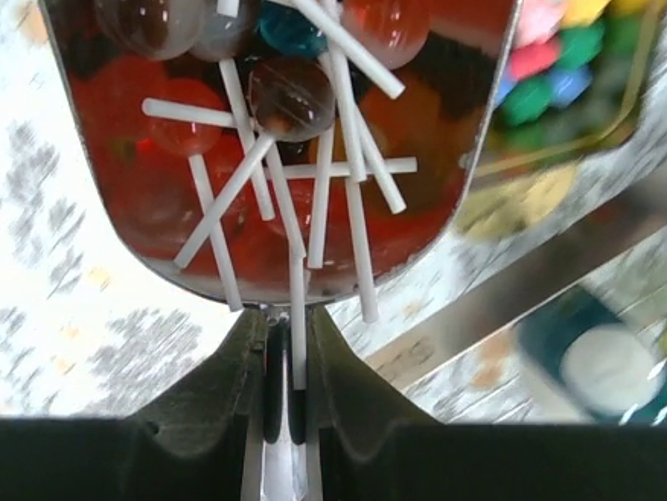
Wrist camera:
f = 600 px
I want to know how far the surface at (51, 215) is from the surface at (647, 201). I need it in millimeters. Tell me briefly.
I get 290 mm.
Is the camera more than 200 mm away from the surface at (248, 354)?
no
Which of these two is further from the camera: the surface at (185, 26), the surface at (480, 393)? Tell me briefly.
Farther: the surface at (480, 393)
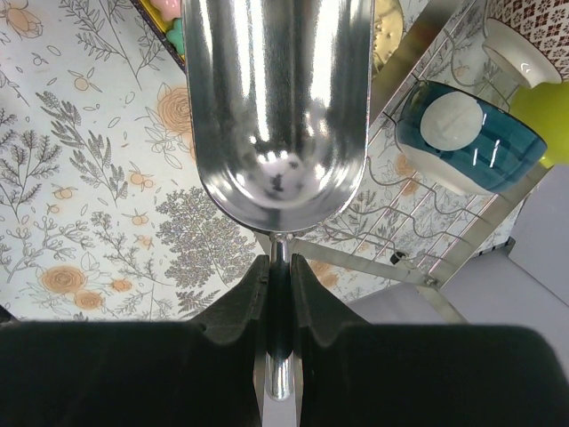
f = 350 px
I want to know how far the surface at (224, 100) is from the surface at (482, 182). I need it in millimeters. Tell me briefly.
I get 225 mm.
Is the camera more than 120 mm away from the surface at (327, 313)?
no
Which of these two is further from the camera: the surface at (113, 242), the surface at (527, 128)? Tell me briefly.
Farther: the surface at (113, 242)
